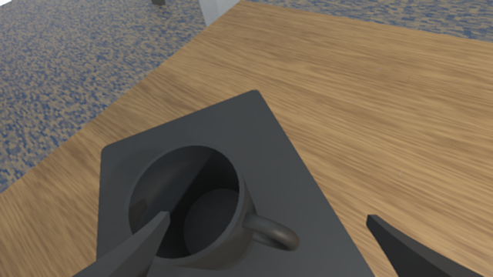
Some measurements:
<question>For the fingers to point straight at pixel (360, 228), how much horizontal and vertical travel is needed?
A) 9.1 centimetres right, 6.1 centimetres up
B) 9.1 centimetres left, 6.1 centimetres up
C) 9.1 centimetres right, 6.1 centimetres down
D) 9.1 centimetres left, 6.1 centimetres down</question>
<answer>C</answer>
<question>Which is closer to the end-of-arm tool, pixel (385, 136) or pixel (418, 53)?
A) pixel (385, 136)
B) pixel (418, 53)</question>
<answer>A</answer>
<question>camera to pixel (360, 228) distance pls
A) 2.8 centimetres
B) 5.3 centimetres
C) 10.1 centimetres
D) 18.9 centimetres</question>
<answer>D</answer>
